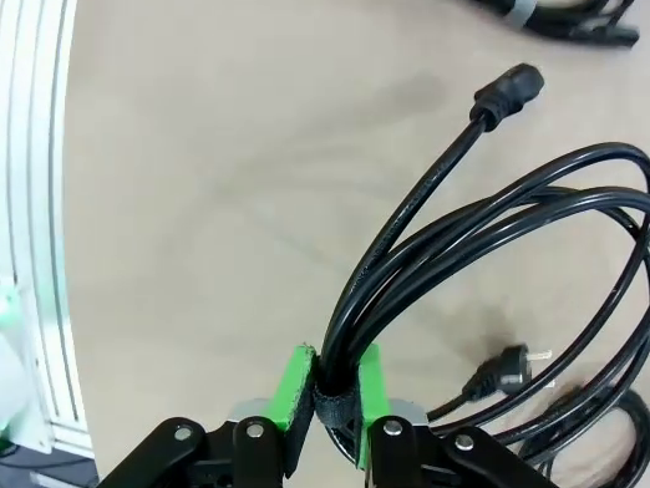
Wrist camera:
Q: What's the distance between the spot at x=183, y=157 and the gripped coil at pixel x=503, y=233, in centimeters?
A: Around 18.8 cm.
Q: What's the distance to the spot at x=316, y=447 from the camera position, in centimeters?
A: I'd estimate 29.7 cm.
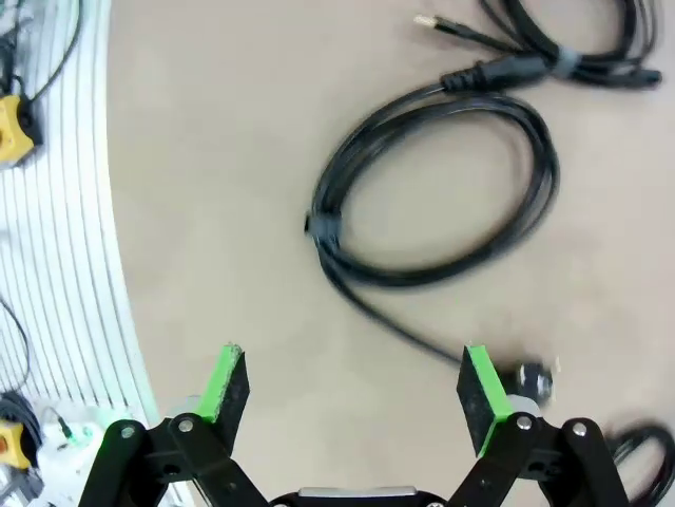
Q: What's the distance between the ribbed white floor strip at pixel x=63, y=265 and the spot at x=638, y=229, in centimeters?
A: Around 61.2 cm.
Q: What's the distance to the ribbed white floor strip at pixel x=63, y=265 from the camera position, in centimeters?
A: I'd estimate 41.1 cm.
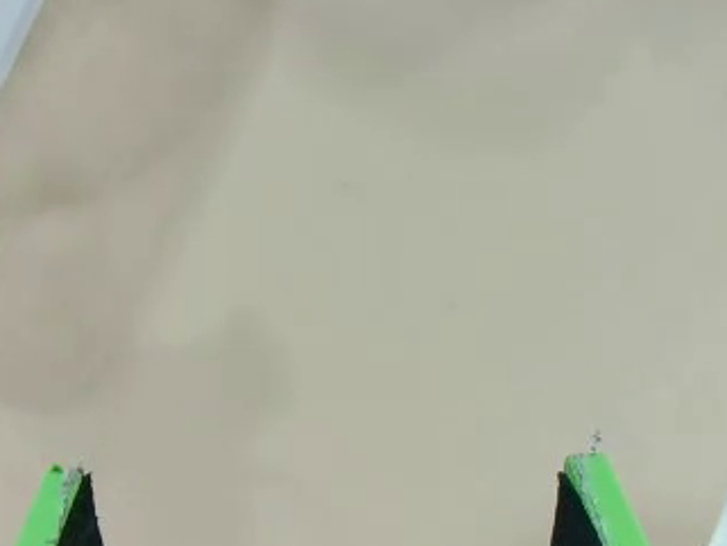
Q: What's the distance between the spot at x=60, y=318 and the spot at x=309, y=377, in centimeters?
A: Around 11.4 cm.
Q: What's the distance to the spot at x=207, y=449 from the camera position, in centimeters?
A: I'd estimate 34.5 cm.
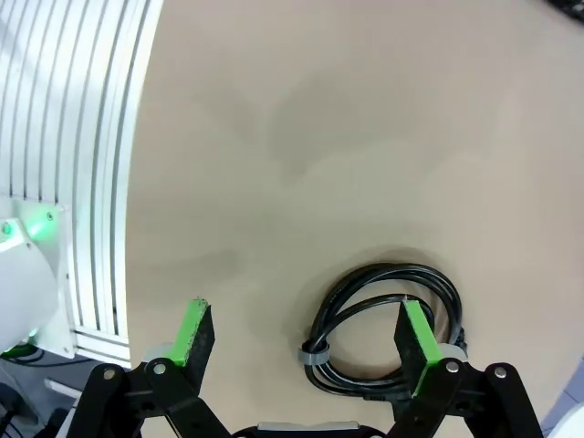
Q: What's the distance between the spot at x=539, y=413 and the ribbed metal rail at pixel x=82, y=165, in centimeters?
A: Around 72.0 cm.
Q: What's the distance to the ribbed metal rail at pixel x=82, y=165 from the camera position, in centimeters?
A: I'd estimate 33.6 cm.
